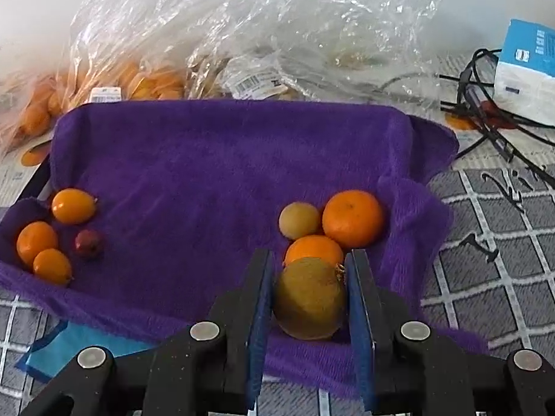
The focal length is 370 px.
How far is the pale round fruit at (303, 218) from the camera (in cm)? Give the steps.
True size ≈ 2.9 cm
Opposite edges: (278, 225), (320, 215)
Size in the image = √((320 - 278)² + (225 - 215)²) = 43 px
Depth = focal length · true size / size in the image = 370 · 2.9 / 43 = 25.0 cm
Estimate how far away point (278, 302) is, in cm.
10.6
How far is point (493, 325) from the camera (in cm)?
19.9
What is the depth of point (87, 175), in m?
0.32
